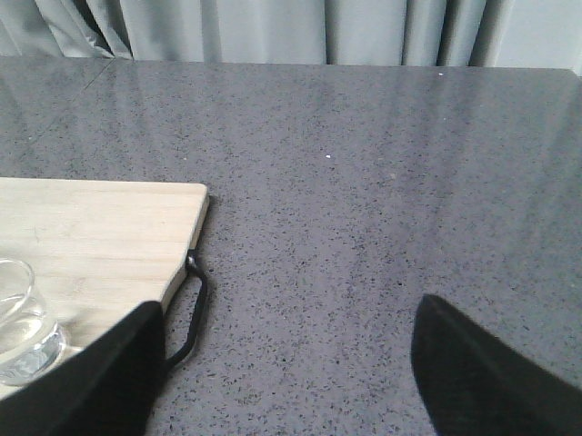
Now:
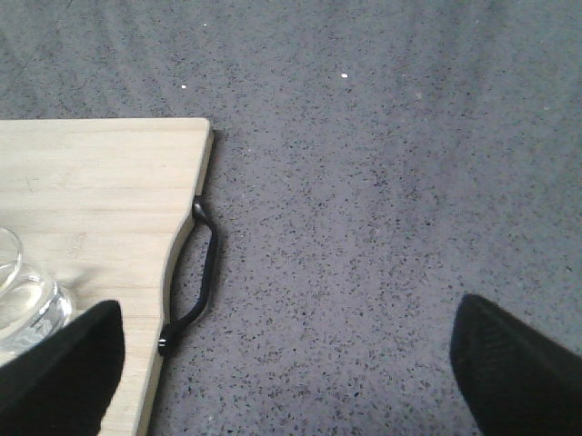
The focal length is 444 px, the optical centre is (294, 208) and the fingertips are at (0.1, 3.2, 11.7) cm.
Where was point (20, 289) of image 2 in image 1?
[20, 322]
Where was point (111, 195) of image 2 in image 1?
[111, 246]
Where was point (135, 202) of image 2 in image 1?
[134, 252]
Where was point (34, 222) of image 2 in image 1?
[38, 266]
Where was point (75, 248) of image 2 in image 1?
[74, 291]
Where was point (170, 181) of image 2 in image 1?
[167, 235]
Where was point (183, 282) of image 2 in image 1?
[171, 328]
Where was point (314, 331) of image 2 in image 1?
[292, 376]
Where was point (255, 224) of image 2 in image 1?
[243, 278]
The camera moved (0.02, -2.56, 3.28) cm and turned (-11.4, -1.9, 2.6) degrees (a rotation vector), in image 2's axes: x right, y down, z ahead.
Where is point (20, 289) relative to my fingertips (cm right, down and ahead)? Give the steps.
In image 1: (20, 322)
Lens distortion: small
With the camera's turn undone = (20, 322) rotated by (11.4, 1.9, -2.6) degrees = (52, 241)
Parallax in y = 241 − 289 = -48 px
Pixels from centre = 241 − 208 = 33 px
Depth = (focal length × move down − pixels from centre × move ahead) / parallax = (444 × (-2.56) − 33 × 3.28) / (-48) = (-1136.64 − 108.24) / (-48) = -1244.88 / (-48) = 25.9 cm
Right of the camera ≈ -15.8 cm
Down from the camera ≈ 4.7 cm
Offset = (right, down, depth) − fingertips = (-15.8, 4.7, 25.9) − (0.1, 3.2, 11.7) = (-15.9, 1.5, 14.2) cm
Would the fingertips close on that exact spot? no
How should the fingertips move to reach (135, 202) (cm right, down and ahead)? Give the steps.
In image 1: (134, 252)
Lens distortion: small
With the camera's turn undone = (134, 252) rotated by (11.4, 1.9, -2.6) degrees = (151, 170)
Parallax in y = 170 − 202 = -32 px
Pixels from centre = 170 − 208 = -38 px
Depth = (focal length × move down − pixels from centre × move ahead) / parallax = (444 × (-2.56) − (-38) × 3.28) / (-32) = (-1136.64 − (-124.64)) / (-32) = -1012 / (-32) = 31.6 cm
Right of the camera = (x − centre x) × depth / focal length = (135 − 294) × 31.6 / 444 = -11.3 cm
Down from the camera = (y − centre y) × depth / focal length = (202 − 208) × 31.6 / 444 = -0.4 cm
Offset = (right, down, depth) − fingertips = (-11.3, -0.4, 31.6) − (0.1, 3.2, 11.7) = (-11.4, -3.6, 19.9) cm
Would the fingertips close on that exact spot? no
